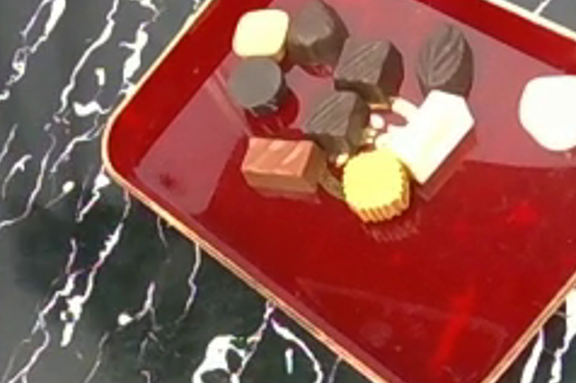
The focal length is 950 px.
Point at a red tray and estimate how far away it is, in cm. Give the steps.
Pixel: (475, 282)
Opposite edges: (270, 300), (502, 2)
Size in the image = sqrt((502 - 270)^2 + (300 - 2)^2) = 378 px
Actual size ≈ 16.7 cm
Distance = focal length * actual size / size in the image = 950 * 16.7 / 378 = 42.0 cm
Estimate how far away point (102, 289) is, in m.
0.486
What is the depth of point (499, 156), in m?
0.413
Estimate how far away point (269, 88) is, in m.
0.459
